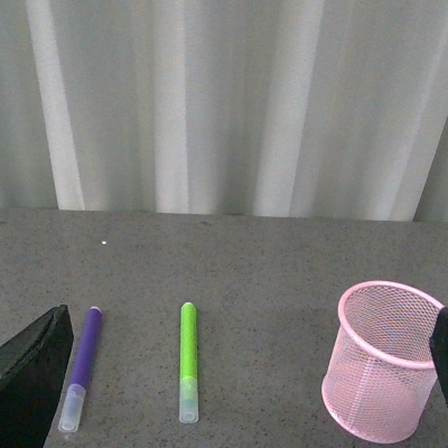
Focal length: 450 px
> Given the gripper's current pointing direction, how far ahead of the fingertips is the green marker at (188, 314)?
11.0 inches ahead.
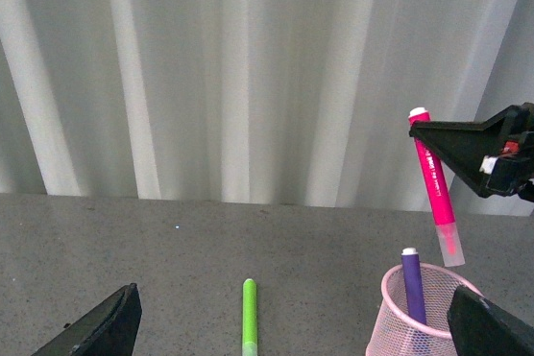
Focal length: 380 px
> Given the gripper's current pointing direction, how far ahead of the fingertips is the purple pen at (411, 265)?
8.1 inches ahead.
